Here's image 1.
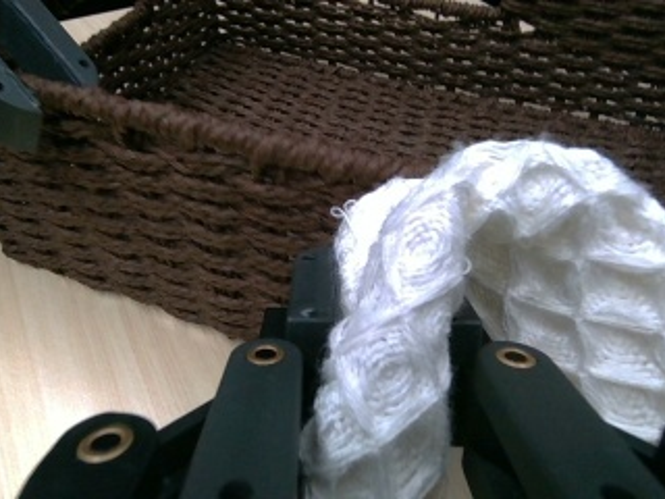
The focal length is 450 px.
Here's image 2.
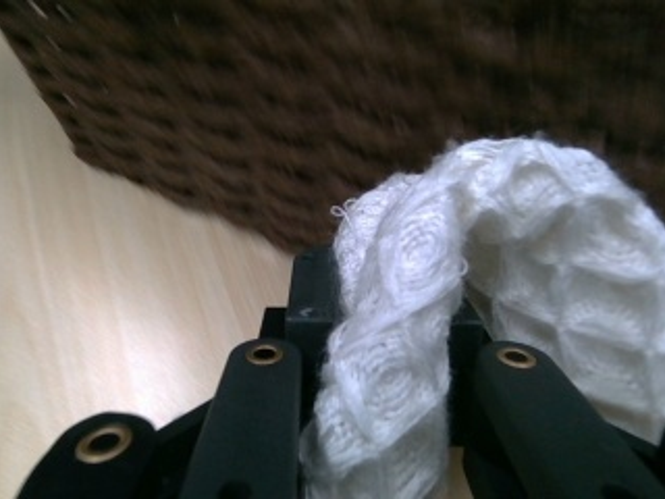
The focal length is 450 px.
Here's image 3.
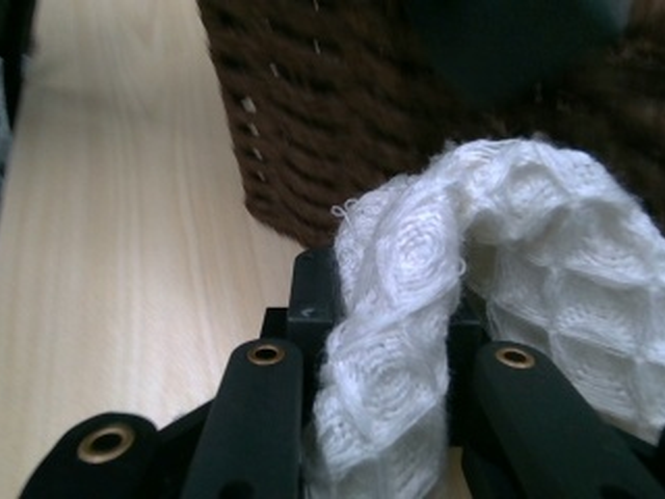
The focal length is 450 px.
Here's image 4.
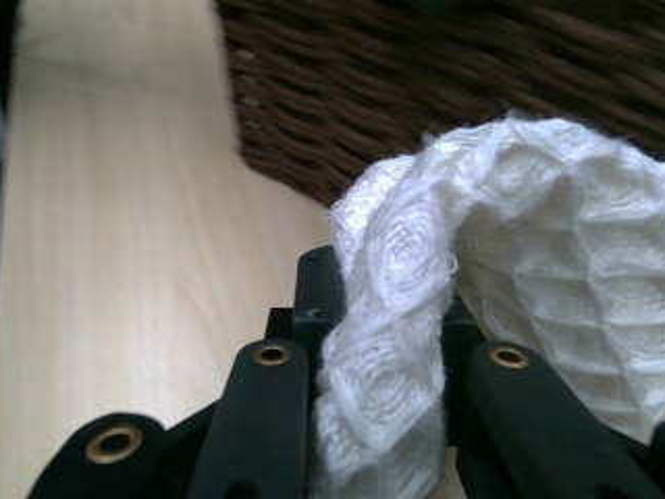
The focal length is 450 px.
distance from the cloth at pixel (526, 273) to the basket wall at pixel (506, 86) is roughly 0.058 metres
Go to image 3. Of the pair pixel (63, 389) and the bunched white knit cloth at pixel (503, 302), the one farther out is pixel (63, 389).
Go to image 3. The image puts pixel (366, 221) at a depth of 0.086 metres.
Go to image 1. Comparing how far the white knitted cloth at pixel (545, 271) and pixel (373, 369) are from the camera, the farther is the white knitted cloth at pixel (545, 271).
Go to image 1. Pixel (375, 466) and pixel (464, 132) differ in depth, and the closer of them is pixel (375, 466).
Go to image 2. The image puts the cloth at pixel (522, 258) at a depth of 0.084 metres.
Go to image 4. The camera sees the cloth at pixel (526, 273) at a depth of 0.087 metres.
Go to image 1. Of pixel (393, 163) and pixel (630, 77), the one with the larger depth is pixel (630, 77).
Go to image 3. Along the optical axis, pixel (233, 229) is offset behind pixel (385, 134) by 0.085 metres.
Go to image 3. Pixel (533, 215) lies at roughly 0.071 metres from the camera.
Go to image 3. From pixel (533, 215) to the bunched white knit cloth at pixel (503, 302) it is 0.026 metres.
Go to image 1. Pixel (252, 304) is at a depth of 0.181 metres.
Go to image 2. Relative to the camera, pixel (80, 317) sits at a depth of 0.163 metres.
